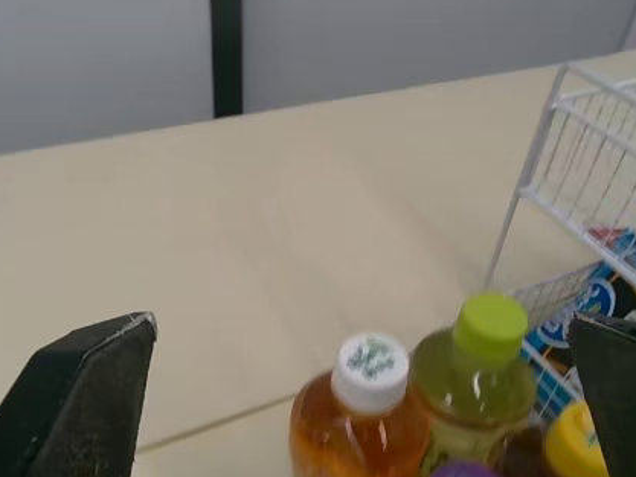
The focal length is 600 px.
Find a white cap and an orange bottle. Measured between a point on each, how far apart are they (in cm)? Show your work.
White cap: at (371, 374), depth ≈ 23.0 cm
Orange bottle: at (360, 435), depth ≈ 24.2 cm
Offset in the image plane ≈ 2.7 cm
Depth offset = 24.2 - 23.0 = 1.2 cm
Total distance = √(offset in the image plane² + depth offset²) = √(2.7² + 1.2²) = 3.0 cm
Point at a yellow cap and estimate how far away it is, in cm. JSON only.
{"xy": [574, 454], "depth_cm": 20.9}
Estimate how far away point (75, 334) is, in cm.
8.4
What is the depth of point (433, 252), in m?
0.526
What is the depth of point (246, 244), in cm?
51.8
